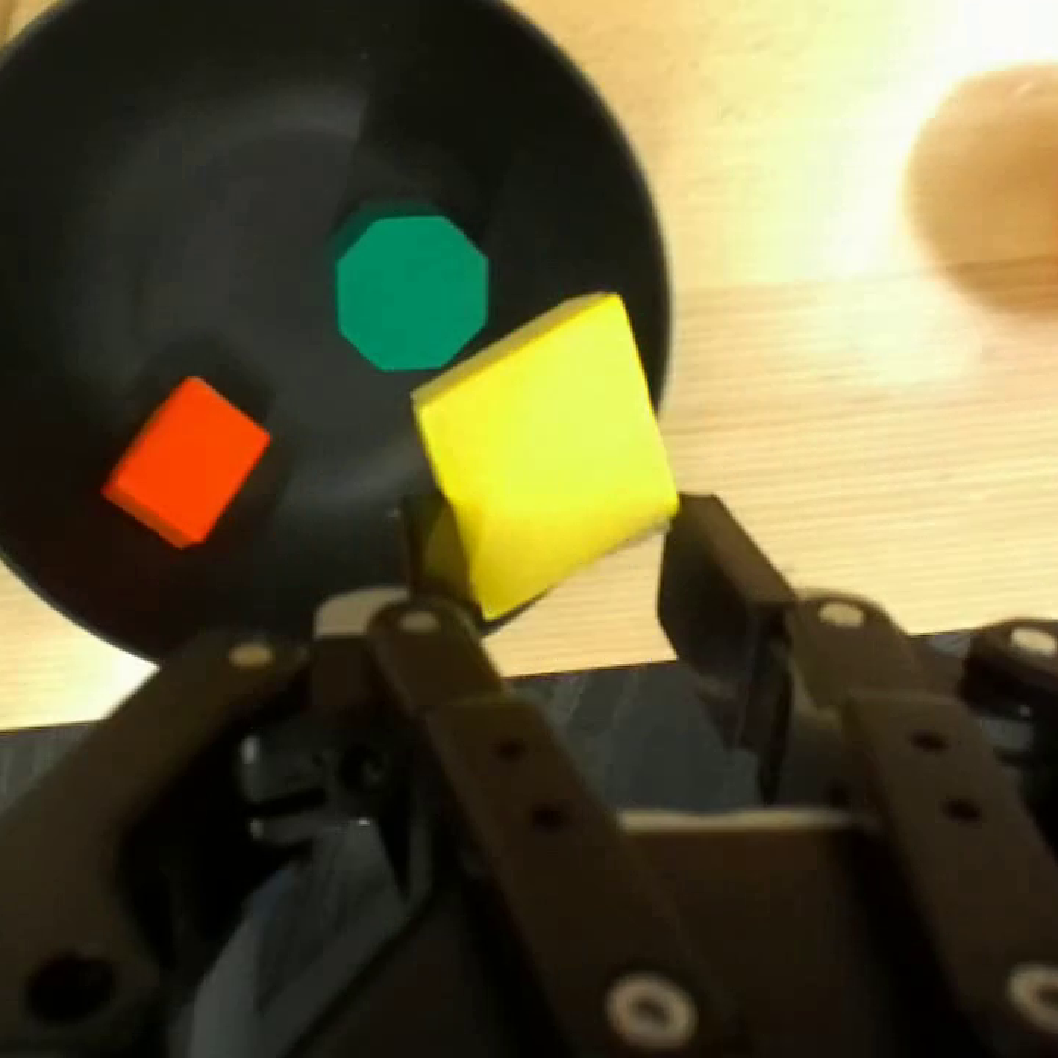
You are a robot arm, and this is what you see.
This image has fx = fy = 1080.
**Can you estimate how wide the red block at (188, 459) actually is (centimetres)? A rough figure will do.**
3 centimetres

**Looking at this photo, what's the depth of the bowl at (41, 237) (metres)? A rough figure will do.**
0.27 metres

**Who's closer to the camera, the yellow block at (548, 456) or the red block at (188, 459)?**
the yellow block

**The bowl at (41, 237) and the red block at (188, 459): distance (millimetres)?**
66 millimetres

